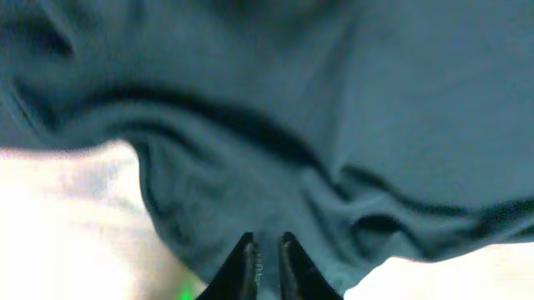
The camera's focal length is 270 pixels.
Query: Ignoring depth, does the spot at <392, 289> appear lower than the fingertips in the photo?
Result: Yes.
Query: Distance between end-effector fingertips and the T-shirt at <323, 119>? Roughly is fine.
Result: 6 in.
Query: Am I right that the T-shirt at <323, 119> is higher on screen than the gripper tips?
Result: Yes.
